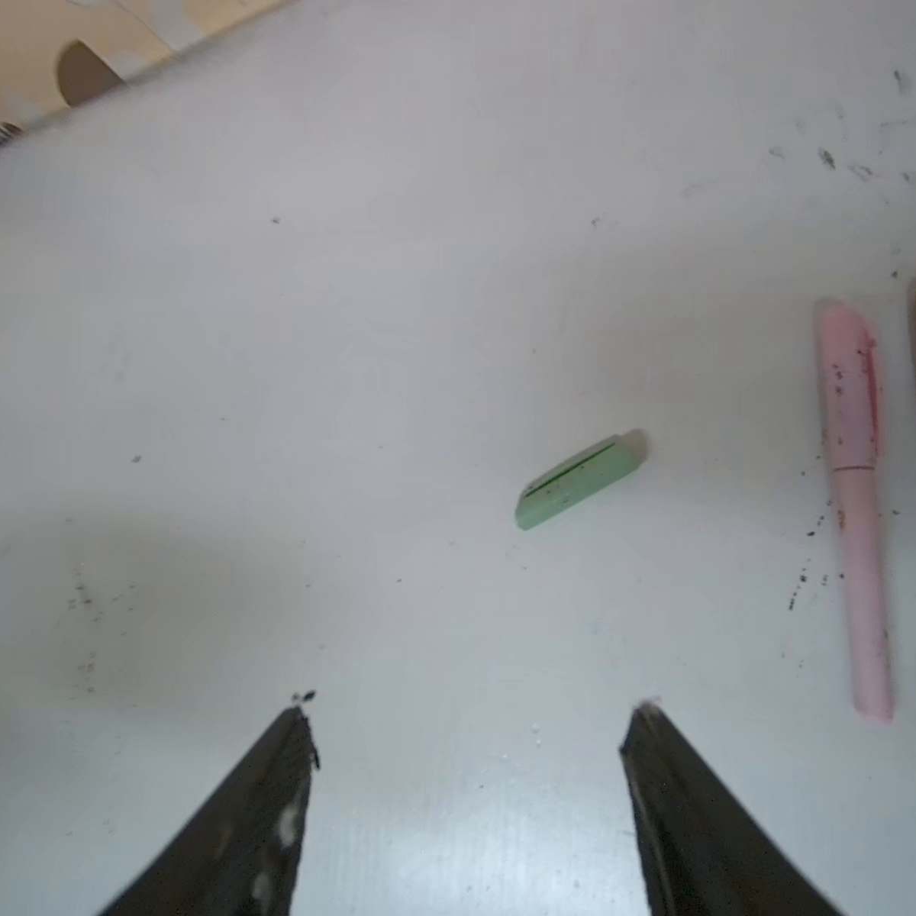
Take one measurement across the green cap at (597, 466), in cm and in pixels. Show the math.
Real size: about 6.6 cm
Opposite edges: (514, 514), (647, 439)
Size in the image = sqrt((647 - 514)^2 + (514 - 439)^2) = 153 px
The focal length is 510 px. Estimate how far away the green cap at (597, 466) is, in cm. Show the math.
Distance = focal length * real size / size in the image = 510 * 6.6 / 153 = 22.0 cm
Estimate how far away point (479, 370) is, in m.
0.266
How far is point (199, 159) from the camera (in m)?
0.410
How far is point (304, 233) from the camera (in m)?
0.342
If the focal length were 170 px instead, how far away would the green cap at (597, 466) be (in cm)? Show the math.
Distance = focal length * real size / size in the image = 170 * 6.6 / 153 = 7.3 cm
